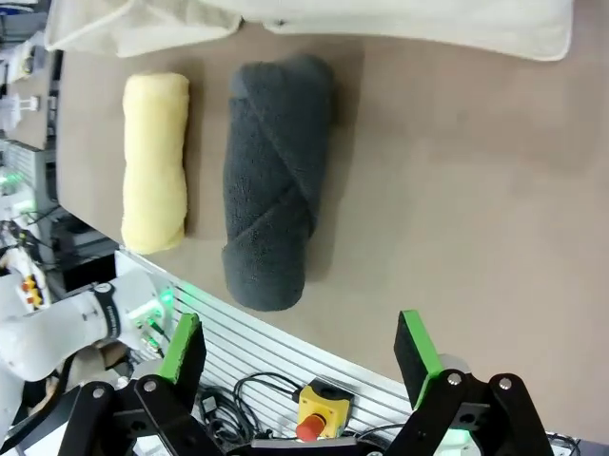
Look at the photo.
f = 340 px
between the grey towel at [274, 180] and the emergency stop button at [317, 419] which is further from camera the emergency stop button
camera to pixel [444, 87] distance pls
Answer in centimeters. 24.2 centimeters
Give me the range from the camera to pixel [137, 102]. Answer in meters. 0.331 meters
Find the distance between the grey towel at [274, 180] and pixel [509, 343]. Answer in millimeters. 244 millimeters
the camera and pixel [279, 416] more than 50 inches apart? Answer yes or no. no
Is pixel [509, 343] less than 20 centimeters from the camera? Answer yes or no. no
